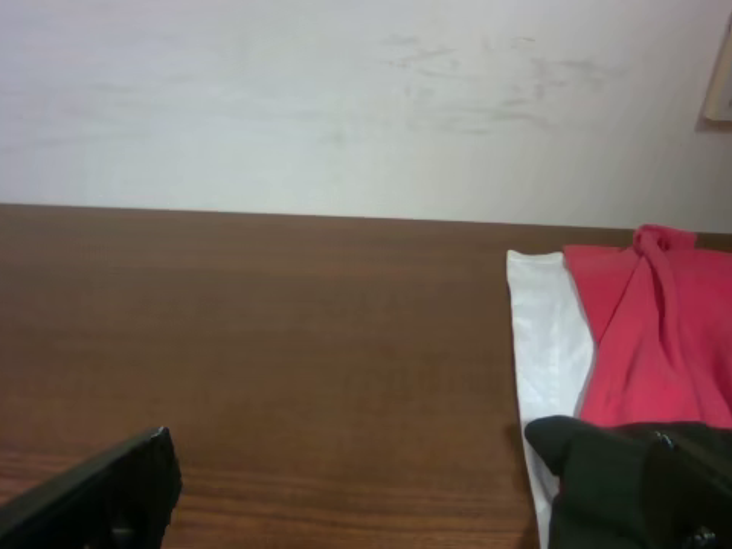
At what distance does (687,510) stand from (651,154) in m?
0.588

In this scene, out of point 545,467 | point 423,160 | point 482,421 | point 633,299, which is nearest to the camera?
point 545,467

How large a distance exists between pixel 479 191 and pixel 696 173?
261 mm

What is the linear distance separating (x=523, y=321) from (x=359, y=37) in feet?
1.150

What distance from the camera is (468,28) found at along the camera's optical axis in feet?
1.700

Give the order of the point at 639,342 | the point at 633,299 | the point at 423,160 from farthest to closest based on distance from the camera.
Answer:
the point at 423,160, the point at 633,299, the point at 639,342

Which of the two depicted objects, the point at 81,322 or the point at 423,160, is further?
the point at 423,160

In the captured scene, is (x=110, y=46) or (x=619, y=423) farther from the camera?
(x=110, y=46)

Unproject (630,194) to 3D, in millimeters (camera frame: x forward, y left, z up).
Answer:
(583, -327, 99)

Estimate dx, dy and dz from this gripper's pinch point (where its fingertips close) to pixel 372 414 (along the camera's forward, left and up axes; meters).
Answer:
(0.242, 0.003, -0.060)

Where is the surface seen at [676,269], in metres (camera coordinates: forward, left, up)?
(0.430, -0.286, 0.005)

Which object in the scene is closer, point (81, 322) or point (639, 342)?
point (639, 342)

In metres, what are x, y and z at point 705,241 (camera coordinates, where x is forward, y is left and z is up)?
(0.570, -0.417, 0.040)

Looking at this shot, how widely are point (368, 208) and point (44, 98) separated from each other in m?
0.394

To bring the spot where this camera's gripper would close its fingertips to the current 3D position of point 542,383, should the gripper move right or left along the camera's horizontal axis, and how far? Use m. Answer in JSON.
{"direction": "right", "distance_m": 0.122}

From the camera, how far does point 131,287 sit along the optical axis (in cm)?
48.4

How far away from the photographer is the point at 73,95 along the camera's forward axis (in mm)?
596

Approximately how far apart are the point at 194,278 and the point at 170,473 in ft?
1.387

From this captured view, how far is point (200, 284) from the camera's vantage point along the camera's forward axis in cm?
48.9

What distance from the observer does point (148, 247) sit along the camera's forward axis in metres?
0.558

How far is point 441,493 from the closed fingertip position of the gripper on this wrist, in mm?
211

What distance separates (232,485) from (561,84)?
50.7 cm

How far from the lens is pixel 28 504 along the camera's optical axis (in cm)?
6.6

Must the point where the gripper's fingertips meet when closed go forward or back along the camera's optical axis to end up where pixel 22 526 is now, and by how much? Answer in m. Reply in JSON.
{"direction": "back", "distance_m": 0.032}

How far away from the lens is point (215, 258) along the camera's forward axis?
1.758 feet

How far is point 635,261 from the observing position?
17.73 inches

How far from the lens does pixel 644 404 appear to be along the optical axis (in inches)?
12.57
